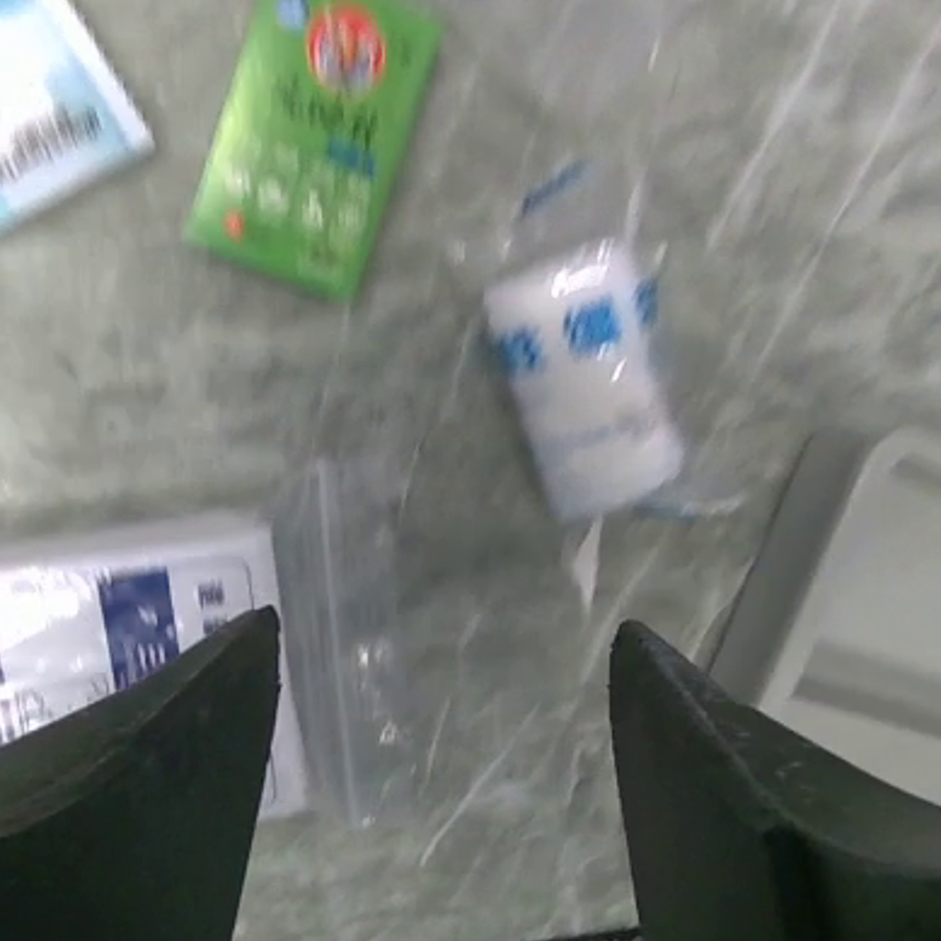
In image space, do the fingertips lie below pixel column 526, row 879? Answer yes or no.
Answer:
no
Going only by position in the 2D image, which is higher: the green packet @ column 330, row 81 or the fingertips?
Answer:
the green packet @ column 330, row 81
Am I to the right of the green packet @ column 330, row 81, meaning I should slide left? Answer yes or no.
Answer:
yes
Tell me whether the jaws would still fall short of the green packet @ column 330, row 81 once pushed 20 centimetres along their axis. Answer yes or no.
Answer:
no
